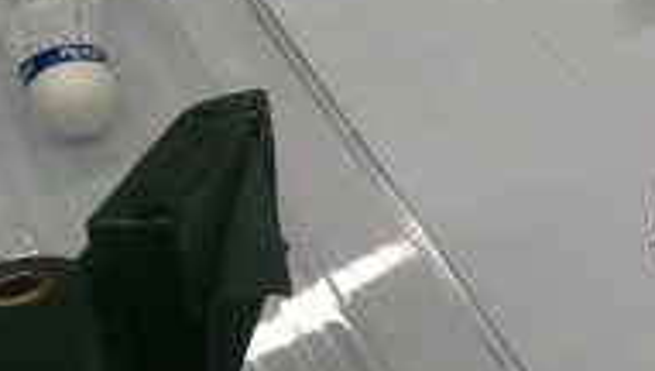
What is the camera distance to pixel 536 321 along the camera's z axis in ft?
0.73

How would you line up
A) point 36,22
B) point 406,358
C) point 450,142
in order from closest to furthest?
point 406,358
point 36,22
point 450,142

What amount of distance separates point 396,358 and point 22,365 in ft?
0.52

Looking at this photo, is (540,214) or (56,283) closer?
(56,283)

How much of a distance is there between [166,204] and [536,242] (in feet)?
0.59

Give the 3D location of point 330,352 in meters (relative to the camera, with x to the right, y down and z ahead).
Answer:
(0.002, 0.048, 0.217)

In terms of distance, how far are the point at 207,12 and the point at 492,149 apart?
121 millimetres

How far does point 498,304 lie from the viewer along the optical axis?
22.8cm

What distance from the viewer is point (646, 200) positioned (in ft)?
0.82

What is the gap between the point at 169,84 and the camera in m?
0.27

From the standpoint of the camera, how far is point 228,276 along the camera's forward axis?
0.301 feet

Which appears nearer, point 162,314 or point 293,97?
point 162,314

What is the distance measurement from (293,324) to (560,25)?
0.562 ft

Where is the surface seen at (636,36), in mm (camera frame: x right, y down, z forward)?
(130, -63, 300)

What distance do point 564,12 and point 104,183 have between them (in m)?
0.19

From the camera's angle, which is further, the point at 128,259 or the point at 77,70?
the point at 77,70

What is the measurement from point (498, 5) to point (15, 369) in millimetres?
274

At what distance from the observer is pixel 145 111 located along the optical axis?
10.45 inches

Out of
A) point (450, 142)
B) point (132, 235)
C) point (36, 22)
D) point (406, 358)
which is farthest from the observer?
point (450, 142)

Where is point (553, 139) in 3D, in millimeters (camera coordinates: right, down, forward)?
(84, -17, 266)

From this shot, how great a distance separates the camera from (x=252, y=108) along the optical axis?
4.31 inches

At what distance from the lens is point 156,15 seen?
0.962ft

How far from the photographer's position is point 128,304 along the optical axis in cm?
8.1
